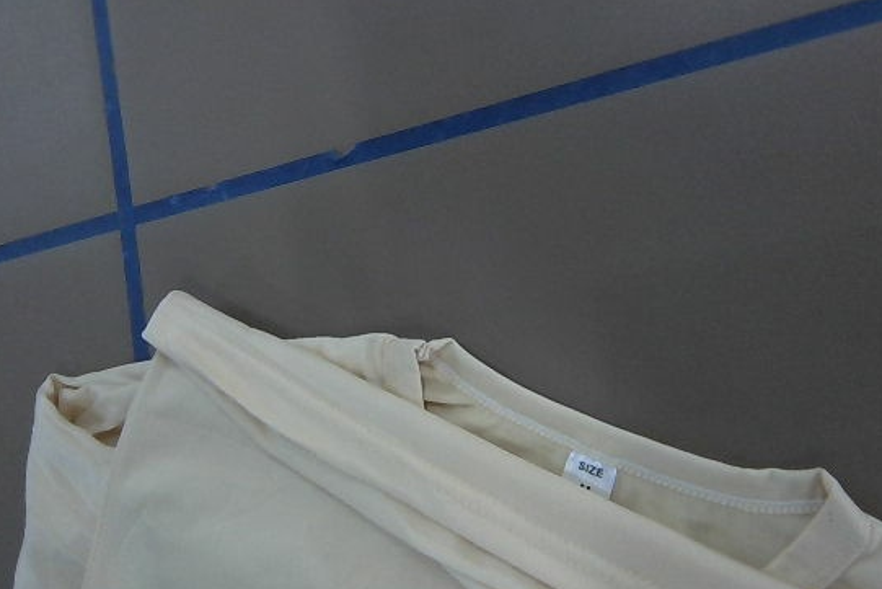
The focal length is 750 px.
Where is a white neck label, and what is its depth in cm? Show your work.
Pixel: (587, 472)
Edge pixels: (566, 464), (613, 484)
Size in the image = sqrt((613 - 566)**2 + (484 - 464)**2) = 51 px
Physical size ~ 2.0 cm
Depth = focal length * physical size / size in the image = 750 * 2.0 / 51 = 29.4 cm
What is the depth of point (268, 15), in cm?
37.0
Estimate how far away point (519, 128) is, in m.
0.325
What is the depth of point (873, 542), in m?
0.262
